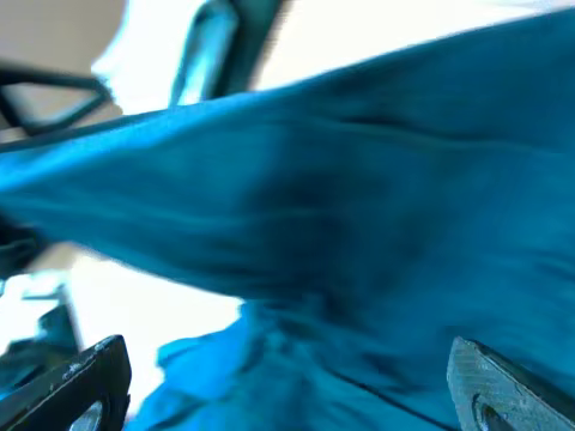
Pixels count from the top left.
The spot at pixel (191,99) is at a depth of 48.1 cm.
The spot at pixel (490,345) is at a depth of 23.4 cm.
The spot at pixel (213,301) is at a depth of 45.2 cm.
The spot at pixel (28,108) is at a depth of 27.6 cm.
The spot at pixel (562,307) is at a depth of 21.0 cm.
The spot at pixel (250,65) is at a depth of 46.6 cm.
